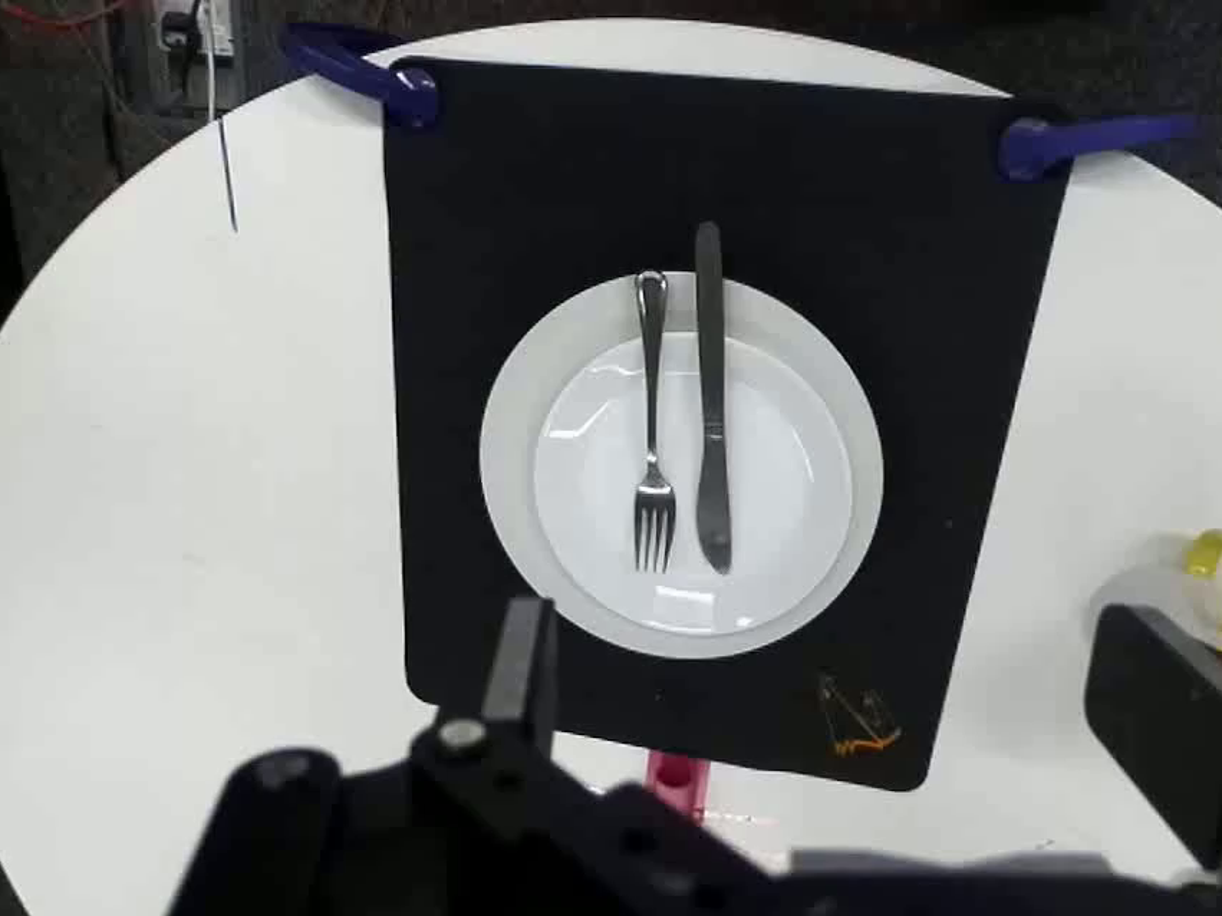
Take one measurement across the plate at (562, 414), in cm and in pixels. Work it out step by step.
True size ~ 24.1 cm
Opposite edges: (480, 465), (880, 465)
Apparent size = 880 - 480 = 400 px
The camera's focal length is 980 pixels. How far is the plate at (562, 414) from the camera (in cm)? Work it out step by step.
Depth = focal length * true size / apparent size = 980 * 24.1 / 400 = 59.0 cm
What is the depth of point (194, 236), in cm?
62.0
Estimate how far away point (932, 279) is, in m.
0.534
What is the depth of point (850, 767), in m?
0.667
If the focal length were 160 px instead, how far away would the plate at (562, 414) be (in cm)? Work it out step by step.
Depth = focal length * true size / apparent size = 160 * 24.1 / 400 = 9.6 cm
